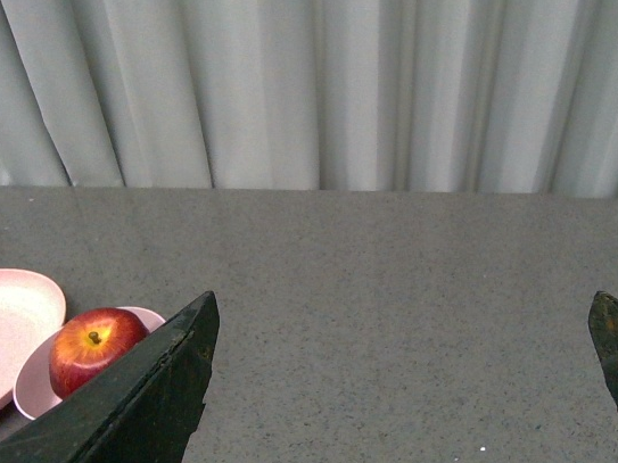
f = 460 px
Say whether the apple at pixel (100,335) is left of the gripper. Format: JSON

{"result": true}

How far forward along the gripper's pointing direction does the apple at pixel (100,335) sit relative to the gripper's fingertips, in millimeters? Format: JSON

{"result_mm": 177}

